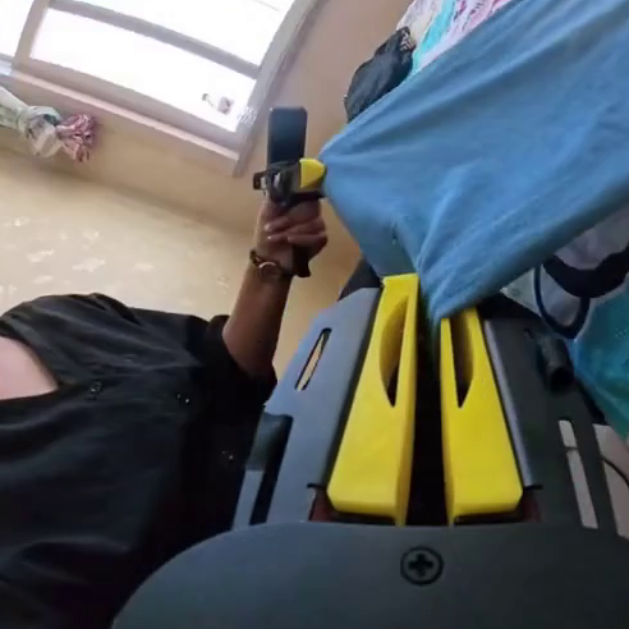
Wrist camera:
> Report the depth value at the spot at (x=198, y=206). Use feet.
From the lens, the spot at (x=198, y=206) is about 5.3 ft away.
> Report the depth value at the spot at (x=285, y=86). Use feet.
From the lens, the spot at (x=285, y=86) is about 4.4 ft away.
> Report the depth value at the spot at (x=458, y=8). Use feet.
From the lens, the spot at (x=458, y=8) is about 1.6 ft away.
